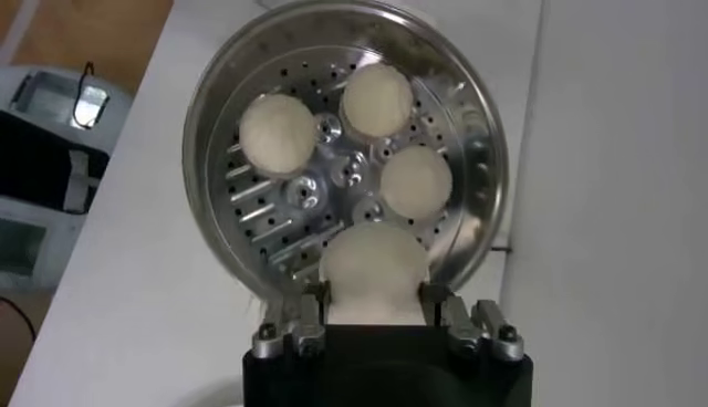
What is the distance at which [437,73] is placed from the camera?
38.8cm

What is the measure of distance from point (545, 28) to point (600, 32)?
0.16m

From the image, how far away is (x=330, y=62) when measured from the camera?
402mm

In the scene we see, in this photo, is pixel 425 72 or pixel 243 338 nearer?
pixel 425 72

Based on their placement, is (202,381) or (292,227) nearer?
(292,227)

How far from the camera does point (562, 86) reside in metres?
0.57

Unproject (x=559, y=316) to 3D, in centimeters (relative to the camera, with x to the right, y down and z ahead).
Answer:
(25.6, 14.2, 45.8)

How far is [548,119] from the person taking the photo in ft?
1.92

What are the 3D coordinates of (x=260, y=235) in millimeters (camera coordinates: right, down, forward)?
(-97, 30, 360)

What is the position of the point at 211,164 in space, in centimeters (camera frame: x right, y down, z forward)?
(-14.3, -4.0, 35.4)

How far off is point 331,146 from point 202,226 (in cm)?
16.2

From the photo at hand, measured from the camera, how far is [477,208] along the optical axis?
1.213 ft

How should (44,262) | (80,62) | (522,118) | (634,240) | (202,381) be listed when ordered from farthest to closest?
(80,62) > (44,262) > (522,118) > (202,381) > (634,240)

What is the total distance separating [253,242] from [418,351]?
24.6cm

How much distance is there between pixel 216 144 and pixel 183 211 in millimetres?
177

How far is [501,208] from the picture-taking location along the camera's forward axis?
354mm

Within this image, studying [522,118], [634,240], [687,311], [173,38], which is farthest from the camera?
[522,118]

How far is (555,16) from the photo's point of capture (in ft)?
2.10

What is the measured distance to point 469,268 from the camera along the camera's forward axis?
0.34 m

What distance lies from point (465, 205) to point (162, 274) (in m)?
0.39

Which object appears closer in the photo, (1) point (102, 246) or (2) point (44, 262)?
(1) point (102, 246)

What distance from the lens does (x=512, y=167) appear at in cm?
61.4

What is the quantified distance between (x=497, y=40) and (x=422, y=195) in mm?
444
